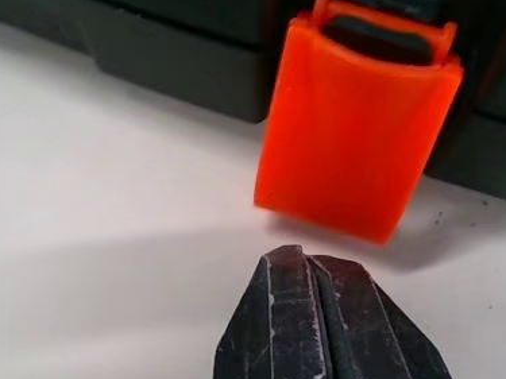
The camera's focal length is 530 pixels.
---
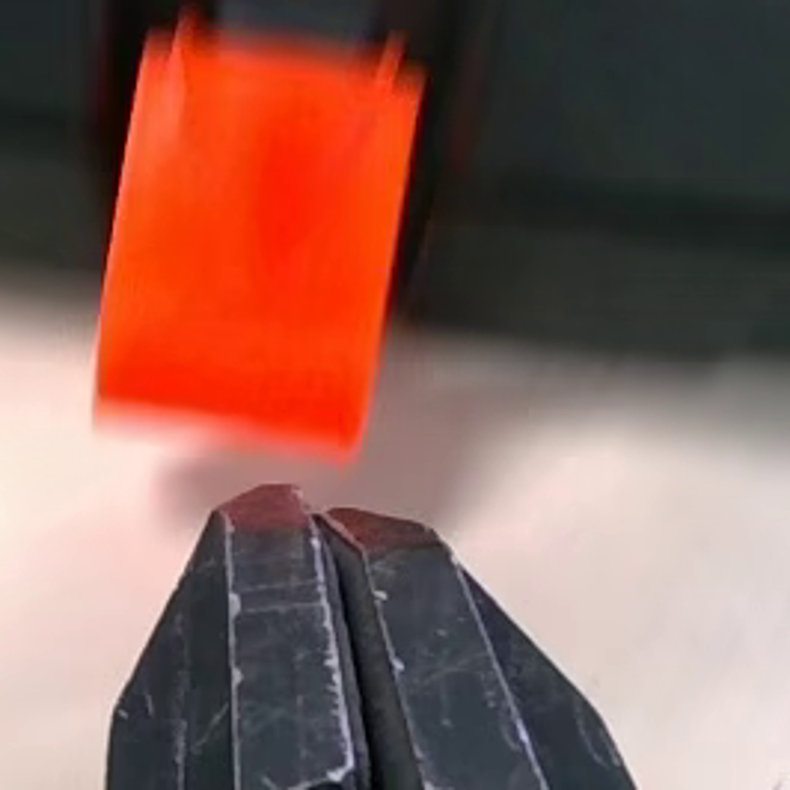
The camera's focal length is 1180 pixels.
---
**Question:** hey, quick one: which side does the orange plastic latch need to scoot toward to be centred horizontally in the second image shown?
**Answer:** Right

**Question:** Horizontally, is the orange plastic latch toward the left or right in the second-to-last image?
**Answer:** Right

